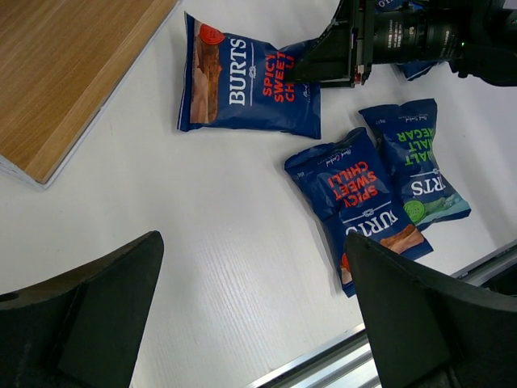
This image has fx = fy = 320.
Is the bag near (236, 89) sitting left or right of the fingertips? Should be left.
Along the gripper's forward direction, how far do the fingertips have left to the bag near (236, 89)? The bag near (236, 89) is 25.7 centimeters ahead.
